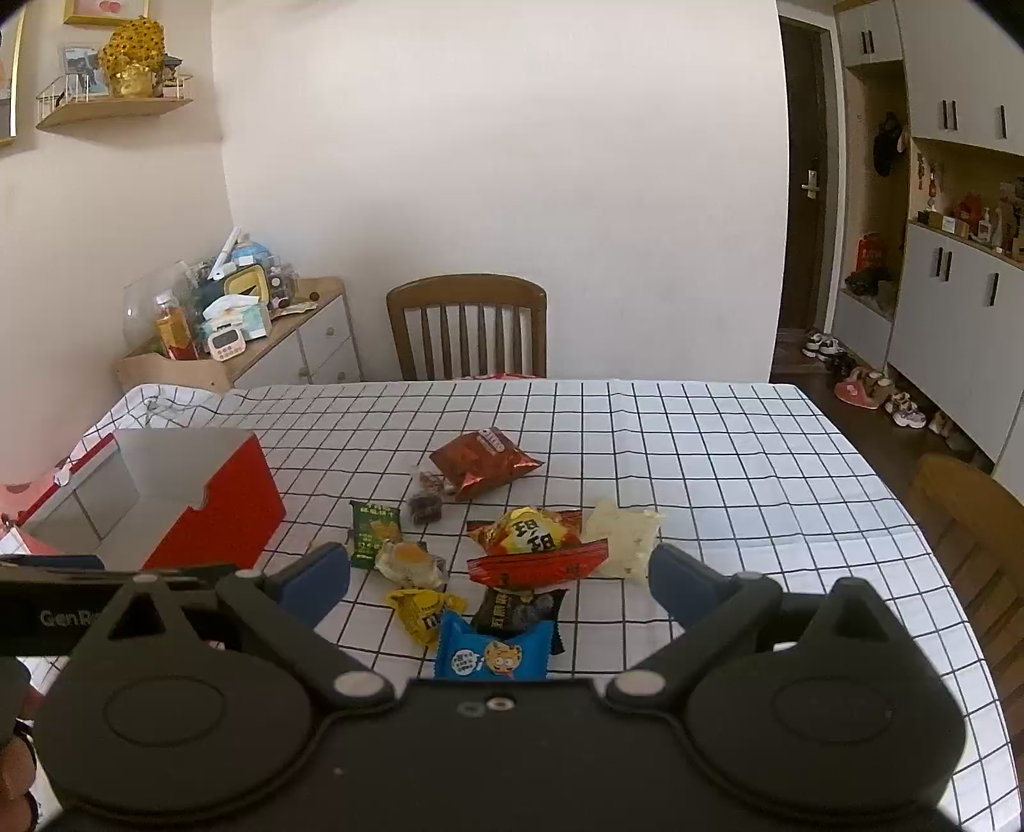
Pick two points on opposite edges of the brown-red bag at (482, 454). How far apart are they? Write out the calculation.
Physical span ≈ 6.4 cm
Endpoints: (472, 432), (498, 486)
Apparent span = √((498 − 472)² + (486 − 432)²) = 60 px
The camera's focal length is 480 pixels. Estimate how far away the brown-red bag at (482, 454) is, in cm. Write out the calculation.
Distance = focal length × physical span ÷ apparent span = 480 × 6.4 ÷ 60 = 51.2 cm
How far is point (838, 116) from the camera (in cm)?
179.2
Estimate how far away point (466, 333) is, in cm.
131.4
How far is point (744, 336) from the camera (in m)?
1.259
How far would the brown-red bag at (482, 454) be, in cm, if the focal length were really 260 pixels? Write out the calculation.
Distance = focal length × physical span ÷ apparent span = 260 × 6.4 ÷ 60 = 27.7 cm
